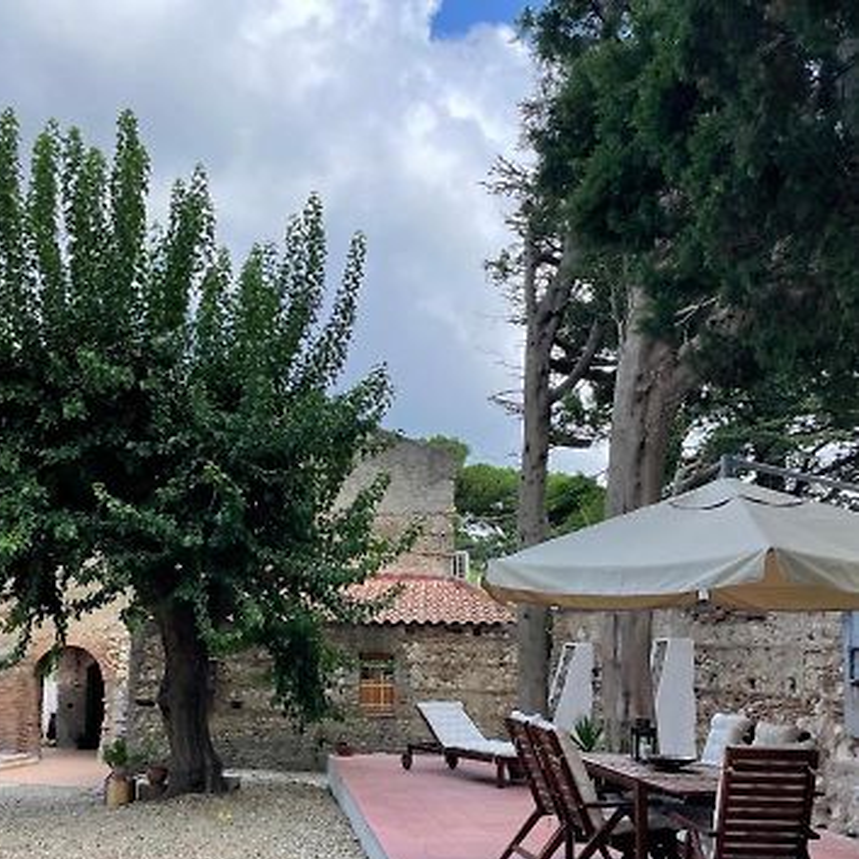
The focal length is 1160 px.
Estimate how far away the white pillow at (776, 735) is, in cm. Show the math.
Edge pixels: (754, 732), (798, 737)
True size ≈ 27.3 cm
Size in pixels = √((798 − 754)² + (737 − 732)²) = 44 px
Depth = focal length × true size ÷ size in pixels = 1160 × 27.3 ÷ 44 = 719.7 cm
